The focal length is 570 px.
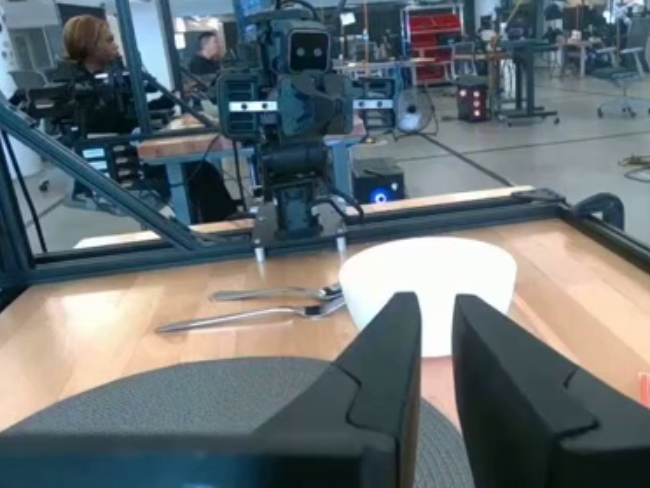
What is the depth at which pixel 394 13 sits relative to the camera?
4.623 meters

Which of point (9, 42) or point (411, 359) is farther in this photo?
point (9, 42)

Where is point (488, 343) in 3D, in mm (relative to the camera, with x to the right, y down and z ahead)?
(24, 15, 82)

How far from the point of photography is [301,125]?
0.571 m

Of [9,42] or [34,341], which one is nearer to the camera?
[34,341]

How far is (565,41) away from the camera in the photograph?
464.7cm

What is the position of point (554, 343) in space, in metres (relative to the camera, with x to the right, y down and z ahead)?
(0.200, 0.087, 0.477)

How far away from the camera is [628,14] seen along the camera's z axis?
452.7 cm

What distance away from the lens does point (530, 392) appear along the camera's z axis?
0.067m

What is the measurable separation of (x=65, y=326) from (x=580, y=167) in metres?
3.777

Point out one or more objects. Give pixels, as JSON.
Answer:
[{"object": "bowl", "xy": [430, 278]}]

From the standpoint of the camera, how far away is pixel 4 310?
27.36 inches

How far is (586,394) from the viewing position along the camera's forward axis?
65 millimetres

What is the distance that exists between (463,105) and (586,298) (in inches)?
180.38

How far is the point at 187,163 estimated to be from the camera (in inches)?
81.85

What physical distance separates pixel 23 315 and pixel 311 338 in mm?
346

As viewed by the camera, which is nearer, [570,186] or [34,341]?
[34,341]

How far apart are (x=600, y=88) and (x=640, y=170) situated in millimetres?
1381
